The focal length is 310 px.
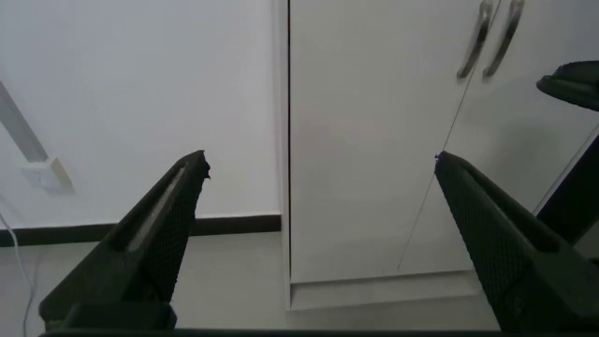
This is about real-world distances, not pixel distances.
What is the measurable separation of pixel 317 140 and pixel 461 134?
196 millimetres

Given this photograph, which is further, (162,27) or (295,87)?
(162,27)

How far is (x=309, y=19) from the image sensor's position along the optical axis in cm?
29.6

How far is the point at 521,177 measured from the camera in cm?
46.2

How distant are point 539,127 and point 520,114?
1.63 inches

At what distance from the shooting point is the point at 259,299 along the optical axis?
693 millimetres

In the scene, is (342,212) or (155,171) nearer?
(342,212)

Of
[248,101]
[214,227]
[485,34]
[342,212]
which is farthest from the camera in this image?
[214,227]

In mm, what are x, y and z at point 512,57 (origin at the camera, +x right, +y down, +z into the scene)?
(249, -133, 347)

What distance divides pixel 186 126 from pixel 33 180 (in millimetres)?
342

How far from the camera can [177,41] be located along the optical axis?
52.4 centimetres

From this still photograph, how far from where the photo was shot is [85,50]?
516mm

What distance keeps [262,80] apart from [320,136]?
0.251 meters

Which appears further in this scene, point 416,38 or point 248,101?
point 248,101

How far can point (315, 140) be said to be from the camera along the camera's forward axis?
0.386 meters

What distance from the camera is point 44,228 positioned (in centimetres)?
72.3

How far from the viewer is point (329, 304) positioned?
0.683m

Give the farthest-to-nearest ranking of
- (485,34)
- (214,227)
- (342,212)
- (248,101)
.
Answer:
1. (214,227)
2. (248,101)
3. (342,212)
4. (485,34)

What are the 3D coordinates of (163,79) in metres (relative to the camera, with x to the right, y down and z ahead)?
(-0.244, -0.172, 0.558)

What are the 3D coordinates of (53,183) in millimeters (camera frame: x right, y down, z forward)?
(-510, 21, 638)

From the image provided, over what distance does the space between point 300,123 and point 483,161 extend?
0.278 meters

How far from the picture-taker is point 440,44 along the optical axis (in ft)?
1.083

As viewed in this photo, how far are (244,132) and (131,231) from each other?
1.841ft
